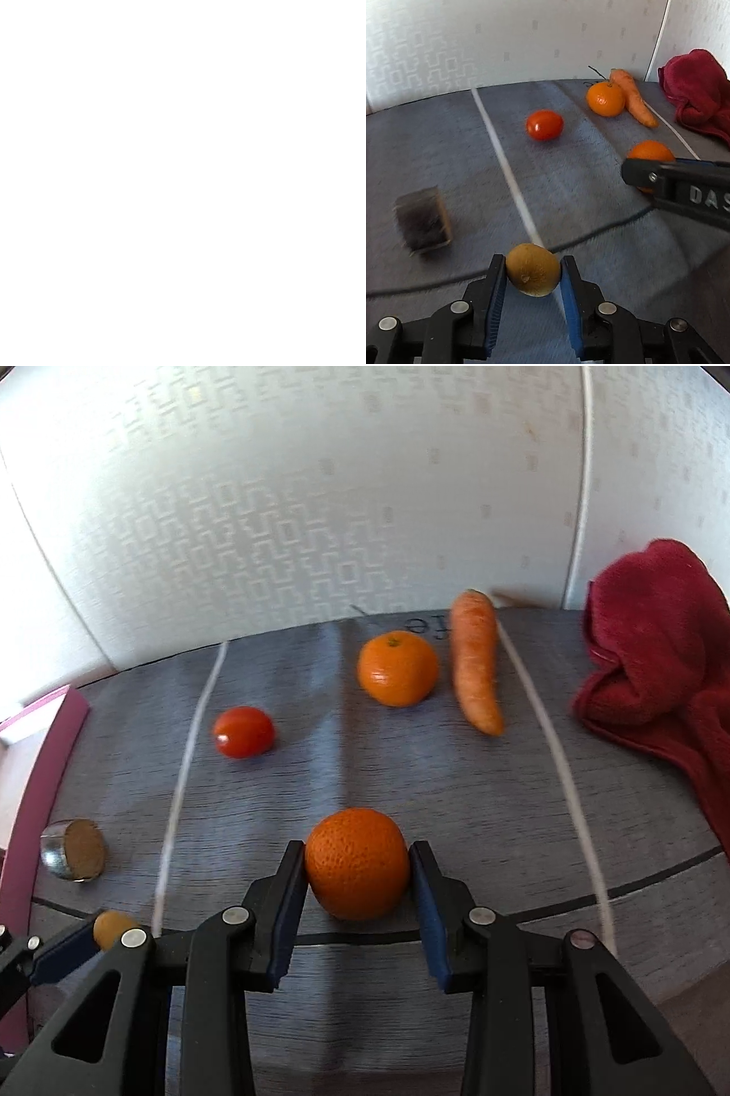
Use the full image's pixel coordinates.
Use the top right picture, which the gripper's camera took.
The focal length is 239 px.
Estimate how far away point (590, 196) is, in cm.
16.6
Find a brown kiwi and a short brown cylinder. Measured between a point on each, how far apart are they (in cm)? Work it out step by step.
Brown kiwi: at (533, 274), depth: about 10.5 cm
Short brown cylinder: at (423, 218), depth: about 11.3 cm
Gap in the image plane: about 6.1 cm
Depth gap = 11.3 - 10.5 = 0.8 cm
Straight-line distance = sqrt(gap in the image plane^2 + depth gap^2) = sqrt(6.1^2 + 0.8^2) = 6.2 cm
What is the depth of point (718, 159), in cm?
21.3
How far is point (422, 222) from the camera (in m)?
0.113
